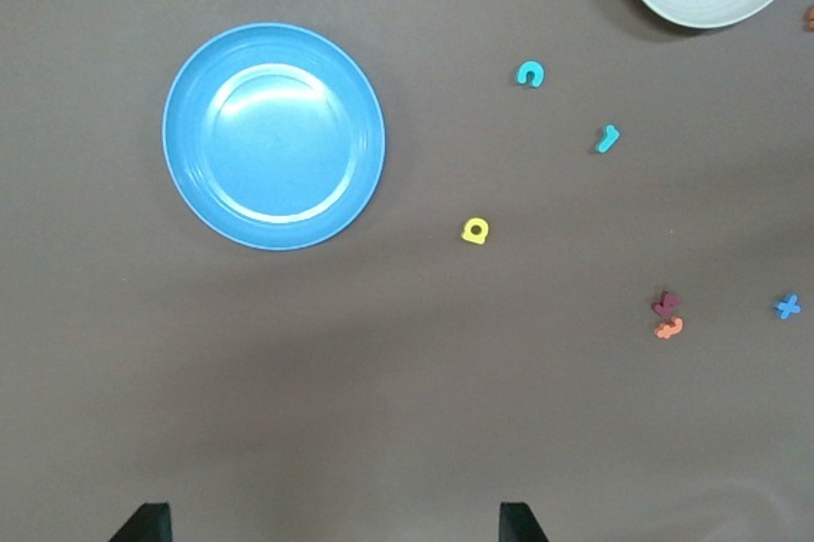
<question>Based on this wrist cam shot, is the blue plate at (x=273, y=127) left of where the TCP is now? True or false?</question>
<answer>true</answer>
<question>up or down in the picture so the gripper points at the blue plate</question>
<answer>up</answer>
